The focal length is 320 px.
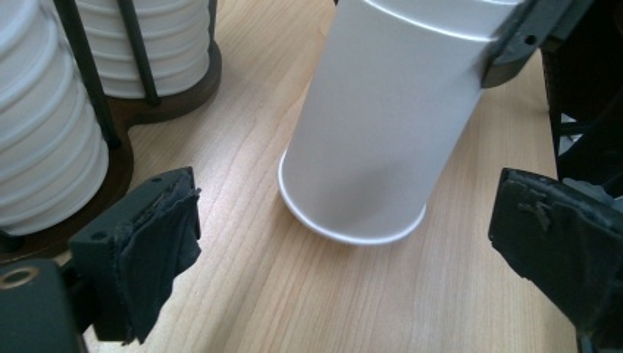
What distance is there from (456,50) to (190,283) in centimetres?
15.7

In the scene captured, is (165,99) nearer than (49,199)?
No

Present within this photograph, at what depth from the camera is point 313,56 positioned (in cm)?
28.1

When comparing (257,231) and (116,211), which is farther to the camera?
(257,231)

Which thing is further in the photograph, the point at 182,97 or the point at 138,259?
the point at 182,97

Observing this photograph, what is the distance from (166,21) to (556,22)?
170mm

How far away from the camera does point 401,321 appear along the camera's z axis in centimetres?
18.1

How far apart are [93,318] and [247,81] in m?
0.210

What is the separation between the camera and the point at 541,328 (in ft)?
0.666

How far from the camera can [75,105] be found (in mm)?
131

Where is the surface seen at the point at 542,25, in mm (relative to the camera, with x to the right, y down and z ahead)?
(72, -47, 98)

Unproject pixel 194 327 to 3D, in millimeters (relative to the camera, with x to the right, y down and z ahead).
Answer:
(-56, 72, 153)

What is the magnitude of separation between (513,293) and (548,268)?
0.176 metres

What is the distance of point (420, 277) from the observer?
19.9 cm

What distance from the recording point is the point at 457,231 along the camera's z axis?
0.737ft

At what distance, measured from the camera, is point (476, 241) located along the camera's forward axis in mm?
225

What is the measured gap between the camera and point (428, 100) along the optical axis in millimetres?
120
